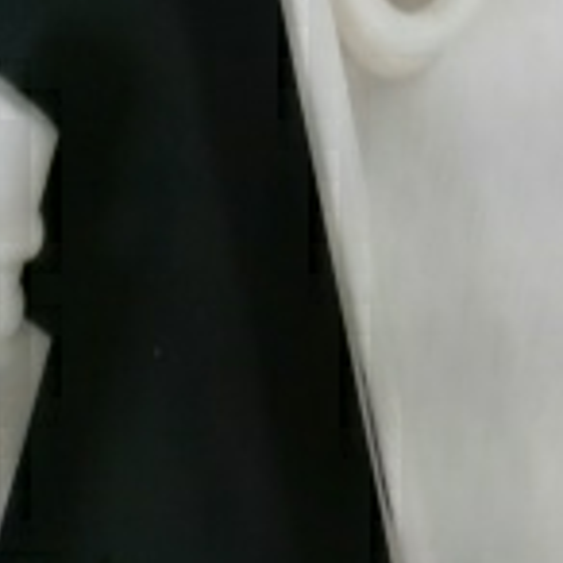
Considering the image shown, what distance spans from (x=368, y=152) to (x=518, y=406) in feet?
0.17

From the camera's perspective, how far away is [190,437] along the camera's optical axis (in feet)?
0.47

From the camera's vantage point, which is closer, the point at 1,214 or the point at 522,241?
the point at 1,214

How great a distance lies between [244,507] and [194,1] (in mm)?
66

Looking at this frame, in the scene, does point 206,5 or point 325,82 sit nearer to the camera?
point 325,82

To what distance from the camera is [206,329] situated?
142mm

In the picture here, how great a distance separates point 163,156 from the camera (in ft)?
0.46

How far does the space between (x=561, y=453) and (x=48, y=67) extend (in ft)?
0.42

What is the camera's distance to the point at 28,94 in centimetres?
14.0

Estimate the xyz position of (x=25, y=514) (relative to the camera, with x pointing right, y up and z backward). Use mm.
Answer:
(-57, -30, -144)

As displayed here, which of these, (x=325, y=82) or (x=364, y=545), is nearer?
(x=325, y=82)

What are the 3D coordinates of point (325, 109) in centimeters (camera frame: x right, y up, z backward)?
(0.8, 1.8, -11.2)

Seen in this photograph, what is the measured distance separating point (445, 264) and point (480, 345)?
0.046 feet

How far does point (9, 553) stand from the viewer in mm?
144

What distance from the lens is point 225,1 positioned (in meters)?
0.14

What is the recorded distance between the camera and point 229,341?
14.2 cm

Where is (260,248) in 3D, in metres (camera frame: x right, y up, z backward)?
(-0.005, 0.004, -0.142)

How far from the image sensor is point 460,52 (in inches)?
5.51

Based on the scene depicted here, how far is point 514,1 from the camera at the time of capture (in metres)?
0.14

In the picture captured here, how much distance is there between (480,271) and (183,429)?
73 millimetres

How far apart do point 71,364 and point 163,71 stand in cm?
4.2
